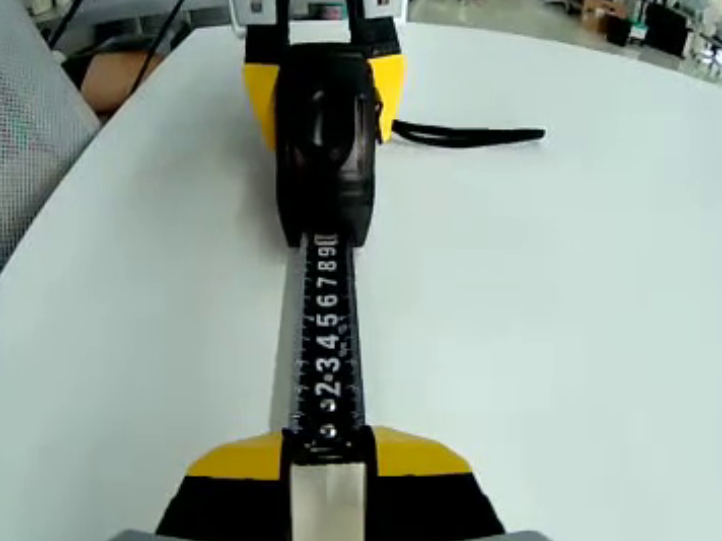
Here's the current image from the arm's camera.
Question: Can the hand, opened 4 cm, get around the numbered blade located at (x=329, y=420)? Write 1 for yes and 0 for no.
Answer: 1

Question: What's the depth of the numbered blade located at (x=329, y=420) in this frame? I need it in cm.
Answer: Depth: 12.1 cm.

